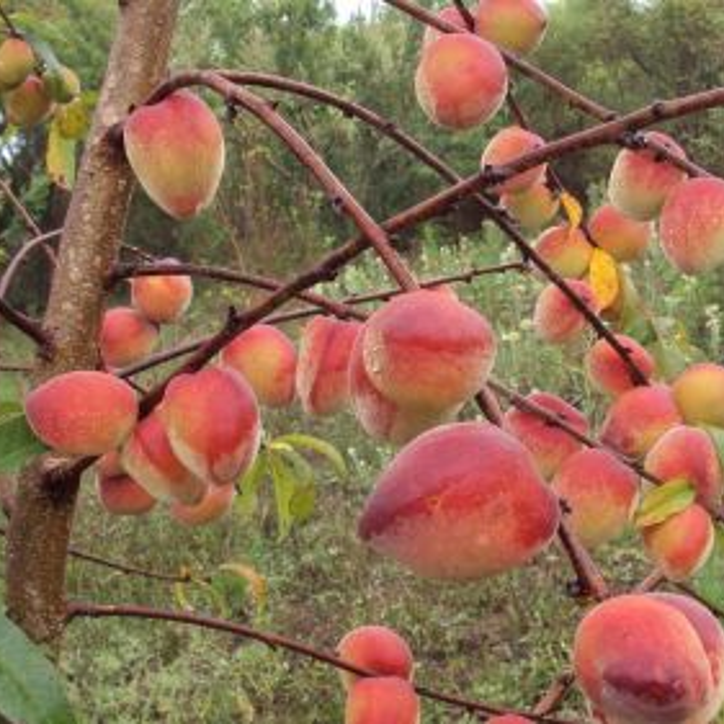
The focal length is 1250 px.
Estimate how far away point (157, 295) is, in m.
0.894
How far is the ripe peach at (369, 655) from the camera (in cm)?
71.8
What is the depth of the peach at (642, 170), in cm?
79.2
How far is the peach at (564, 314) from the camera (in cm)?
93.3
